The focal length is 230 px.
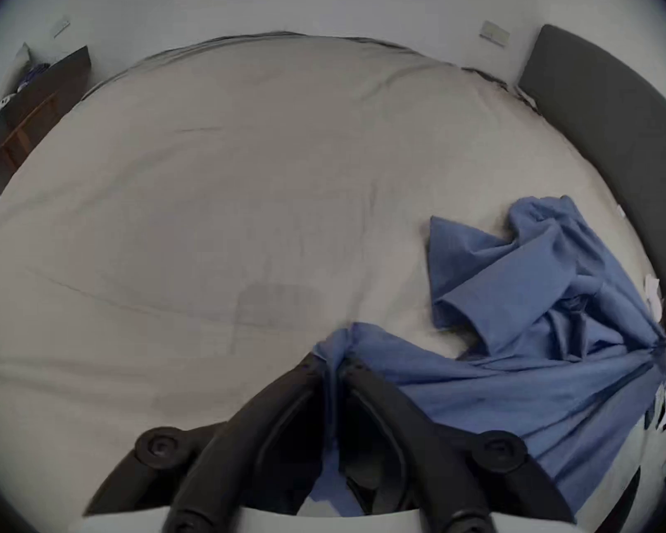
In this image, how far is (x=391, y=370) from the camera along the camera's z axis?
0.389 feet

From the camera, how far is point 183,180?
17.7cm

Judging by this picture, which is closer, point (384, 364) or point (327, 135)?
point (384, 364)

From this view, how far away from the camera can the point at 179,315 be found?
12.5cm

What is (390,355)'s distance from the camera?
0.122m

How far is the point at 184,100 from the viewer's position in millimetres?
263

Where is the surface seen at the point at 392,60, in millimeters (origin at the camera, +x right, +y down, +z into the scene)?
(178, -605, 498)

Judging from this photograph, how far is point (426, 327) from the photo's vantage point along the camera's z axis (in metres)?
0.142

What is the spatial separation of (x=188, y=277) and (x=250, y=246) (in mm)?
49

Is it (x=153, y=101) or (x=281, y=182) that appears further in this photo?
(x=153, y=101)

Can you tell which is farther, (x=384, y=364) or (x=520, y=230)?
(x=520, y=230)

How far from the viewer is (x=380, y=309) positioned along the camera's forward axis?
0.145 metres

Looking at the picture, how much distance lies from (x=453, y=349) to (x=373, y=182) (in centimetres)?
15.1

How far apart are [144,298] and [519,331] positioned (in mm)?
255

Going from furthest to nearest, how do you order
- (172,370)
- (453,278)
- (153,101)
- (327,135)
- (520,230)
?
(153,101)
(327,135)
(520,230)
(453,278)
(172,370)

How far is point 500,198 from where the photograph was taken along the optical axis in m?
0.220

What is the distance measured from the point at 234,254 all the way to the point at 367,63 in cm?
58.6

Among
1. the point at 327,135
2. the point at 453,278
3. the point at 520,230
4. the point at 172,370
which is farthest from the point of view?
the point at 327,135

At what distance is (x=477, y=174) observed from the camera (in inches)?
9.20

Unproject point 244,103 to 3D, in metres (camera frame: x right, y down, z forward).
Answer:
(-0.122, -0.222, 0.256)

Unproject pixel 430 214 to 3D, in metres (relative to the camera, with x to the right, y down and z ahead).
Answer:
(0.085, -0.045, 0.190)

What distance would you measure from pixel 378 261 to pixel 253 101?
284 millimetres

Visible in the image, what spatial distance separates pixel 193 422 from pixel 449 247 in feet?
0.661
